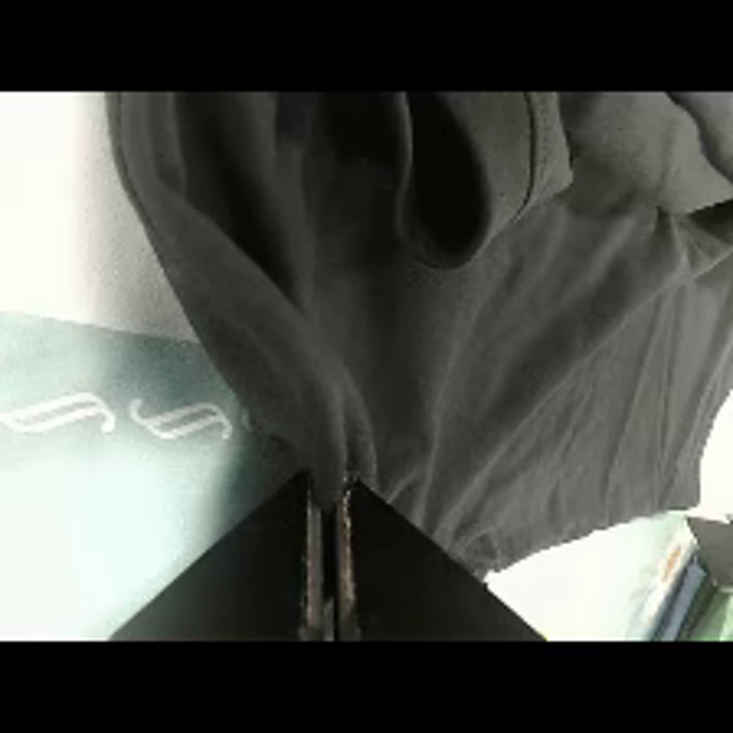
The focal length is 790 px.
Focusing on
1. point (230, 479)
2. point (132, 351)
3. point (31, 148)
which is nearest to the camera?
point (31, 148)

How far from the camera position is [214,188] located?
17.1cm

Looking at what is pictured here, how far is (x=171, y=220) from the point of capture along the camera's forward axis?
0.532 feet

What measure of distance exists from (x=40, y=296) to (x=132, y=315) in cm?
2.3

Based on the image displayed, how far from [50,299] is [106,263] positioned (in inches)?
0.56

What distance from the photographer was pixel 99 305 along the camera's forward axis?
0.545 ft

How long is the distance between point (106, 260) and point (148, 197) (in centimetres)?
1.6

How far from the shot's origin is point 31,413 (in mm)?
161

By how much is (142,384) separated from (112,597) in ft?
0.18

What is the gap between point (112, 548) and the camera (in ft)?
0.62

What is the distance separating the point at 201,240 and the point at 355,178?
0.178 feet

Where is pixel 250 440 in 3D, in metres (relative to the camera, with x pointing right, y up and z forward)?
(-0.025, -0.017, 0.214)

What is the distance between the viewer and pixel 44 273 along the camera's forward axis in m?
0.15

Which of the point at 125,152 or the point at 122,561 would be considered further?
the point at 122,561

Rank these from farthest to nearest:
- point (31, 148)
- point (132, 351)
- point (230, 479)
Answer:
1. point (230, 479)
2. point (132, 351)
3. point (31, 148)

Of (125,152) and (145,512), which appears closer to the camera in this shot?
(125,152)

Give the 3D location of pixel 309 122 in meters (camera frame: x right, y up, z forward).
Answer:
(-0.008, 0.061, 0.188)

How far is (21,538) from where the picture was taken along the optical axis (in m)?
0.17

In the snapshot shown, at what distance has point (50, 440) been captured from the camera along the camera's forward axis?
166mm

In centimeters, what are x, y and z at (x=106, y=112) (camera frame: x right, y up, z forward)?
(-4.6, 5.2, 15.3)

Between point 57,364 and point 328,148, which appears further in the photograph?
point 328,148

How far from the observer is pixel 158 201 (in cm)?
16.0

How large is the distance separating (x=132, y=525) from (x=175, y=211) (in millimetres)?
78
